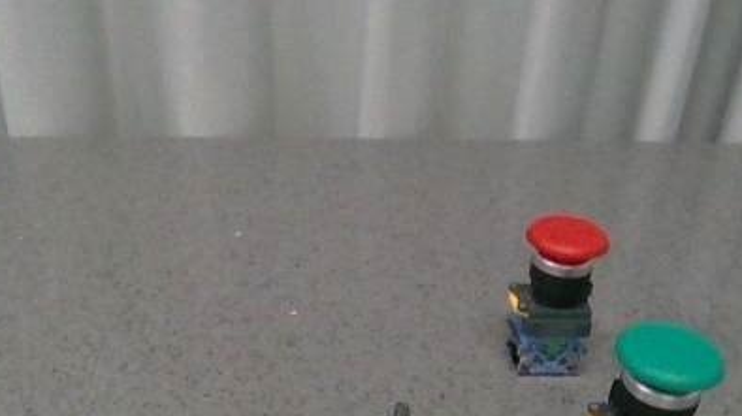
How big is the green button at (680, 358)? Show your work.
Physical size ≈ 3.7 cm
Opposite edges: (618, 358), (722, 358)
Size in the image = 722 - 618 = 104 px
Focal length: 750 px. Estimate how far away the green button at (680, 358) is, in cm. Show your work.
Depth = focal length · physical size / size in the image = 750 · 3.7 / 104 = 26.7 cm
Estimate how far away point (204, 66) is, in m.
0.658
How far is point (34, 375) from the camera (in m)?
0.386
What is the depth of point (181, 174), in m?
0.617
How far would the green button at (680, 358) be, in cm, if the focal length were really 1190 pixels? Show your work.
Depth = focal length · physical size / size in the image = 1190 · 3.7 / 104 = 42.3 cm
